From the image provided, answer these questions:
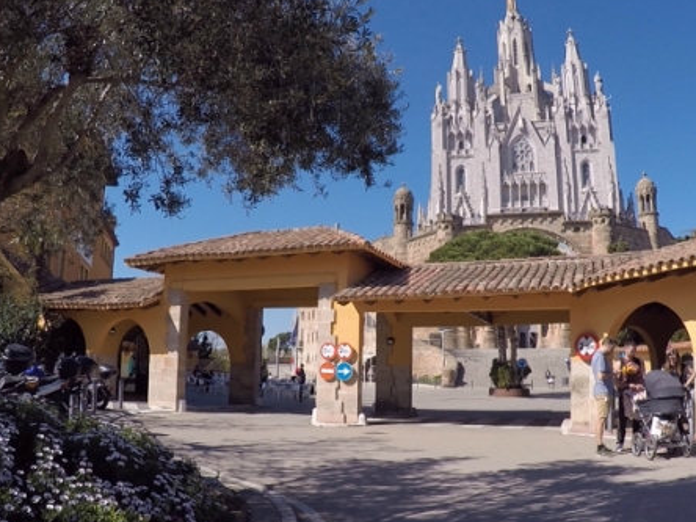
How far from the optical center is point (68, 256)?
32.6 m

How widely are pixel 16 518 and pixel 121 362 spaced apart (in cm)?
2255

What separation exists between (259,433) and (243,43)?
9.93 metres

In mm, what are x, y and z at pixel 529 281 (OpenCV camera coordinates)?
(3731, 420, 16360)

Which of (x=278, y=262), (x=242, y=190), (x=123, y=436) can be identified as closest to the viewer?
(x=123, y=436)

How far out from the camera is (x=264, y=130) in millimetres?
7882

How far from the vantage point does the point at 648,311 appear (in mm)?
19376

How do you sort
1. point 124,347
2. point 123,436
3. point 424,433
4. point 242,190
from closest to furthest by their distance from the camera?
point 123,436, point 242,190, point 424,433, point 124,347

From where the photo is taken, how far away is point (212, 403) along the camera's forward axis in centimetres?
2622

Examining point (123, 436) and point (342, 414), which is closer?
point (123, 436)

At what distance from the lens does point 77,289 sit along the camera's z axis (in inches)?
979

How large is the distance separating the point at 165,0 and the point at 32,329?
59.9 feet

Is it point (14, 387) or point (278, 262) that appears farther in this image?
point (278, 262)

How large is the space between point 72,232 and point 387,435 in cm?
843

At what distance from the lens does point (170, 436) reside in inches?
559

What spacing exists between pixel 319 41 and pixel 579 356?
10019mm

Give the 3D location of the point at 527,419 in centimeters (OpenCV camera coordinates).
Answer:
(453, 399, 1996)

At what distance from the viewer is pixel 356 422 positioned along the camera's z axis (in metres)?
18.0

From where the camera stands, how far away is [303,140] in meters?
8.22

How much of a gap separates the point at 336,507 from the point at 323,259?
11371mm

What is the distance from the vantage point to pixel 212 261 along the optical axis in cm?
2077

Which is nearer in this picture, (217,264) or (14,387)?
(14,387)

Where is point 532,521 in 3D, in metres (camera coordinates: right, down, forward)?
(1.68, 2.37, 7.19)
